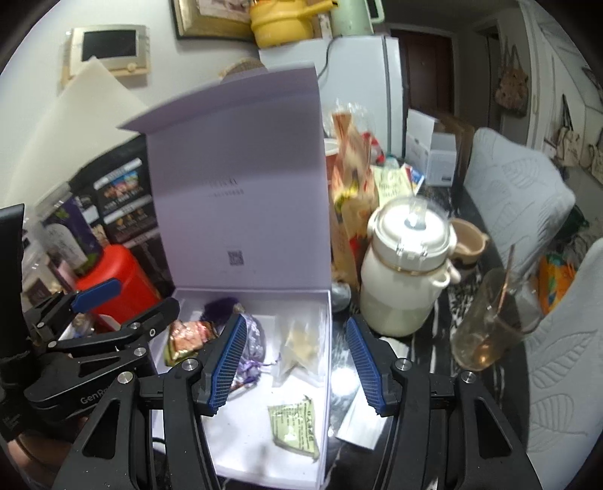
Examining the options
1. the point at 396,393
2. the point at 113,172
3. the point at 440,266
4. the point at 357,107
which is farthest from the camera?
the point at 357,107

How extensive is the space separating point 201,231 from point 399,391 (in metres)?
0.26

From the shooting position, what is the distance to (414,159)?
1.948ft

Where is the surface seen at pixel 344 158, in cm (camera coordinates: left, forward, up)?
(-5.1, 23.1, 10.6)

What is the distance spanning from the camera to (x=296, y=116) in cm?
20.2

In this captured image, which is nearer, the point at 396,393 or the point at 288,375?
the point at 396,393

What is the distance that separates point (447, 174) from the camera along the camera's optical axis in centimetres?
51.6

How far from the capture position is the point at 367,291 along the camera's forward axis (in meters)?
0.25

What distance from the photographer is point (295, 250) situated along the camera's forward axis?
10.11 inches

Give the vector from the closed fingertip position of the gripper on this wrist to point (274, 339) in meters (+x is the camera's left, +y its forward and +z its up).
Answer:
(0.030, 0.160, -0.070)

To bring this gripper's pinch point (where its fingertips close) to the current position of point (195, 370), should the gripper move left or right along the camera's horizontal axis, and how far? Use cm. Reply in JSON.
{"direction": "left", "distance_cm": 3.8}

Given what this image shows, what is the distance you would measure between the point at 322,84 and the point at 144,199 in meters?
0.72

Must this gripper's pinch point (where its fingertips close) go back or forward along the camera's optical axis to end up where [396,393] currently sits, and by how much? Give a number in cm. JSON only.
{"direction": "back", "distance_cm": 6.4}

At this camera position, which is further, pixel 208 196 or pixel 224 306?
pixel 224 306

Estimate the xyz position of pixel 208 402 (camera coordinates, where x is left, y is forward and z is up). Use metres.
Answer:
(0.029, 0.062, -0.048)

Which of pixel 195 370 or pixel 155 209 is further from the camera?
pixel 155 209

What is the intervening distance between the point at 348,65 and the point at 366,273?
0.76 metres

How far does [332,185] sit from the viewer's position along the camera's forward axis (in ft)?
0.85

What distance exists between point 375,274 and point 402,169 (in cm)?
37.8

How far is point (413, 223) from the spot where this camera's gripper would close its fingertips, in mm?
138

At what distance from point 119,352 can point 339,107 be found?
2.086 feet

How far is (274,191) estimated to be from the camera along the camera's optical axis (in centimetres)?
23.5

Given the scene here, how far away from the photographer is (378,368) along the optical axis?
0.08 m

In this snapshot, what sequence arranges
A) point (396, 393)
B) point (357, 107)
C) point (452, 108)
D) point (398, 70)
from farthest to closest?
point (452, 108)
point (398, 70)
point (357, 107)
point (396, 393)

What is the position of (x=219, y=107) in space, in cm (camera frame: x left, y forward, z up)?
(8.4, 20.5, 16.3)

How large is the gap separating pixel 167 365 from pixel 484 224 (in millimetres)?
649

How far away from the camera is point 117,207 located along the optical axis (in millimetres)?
247
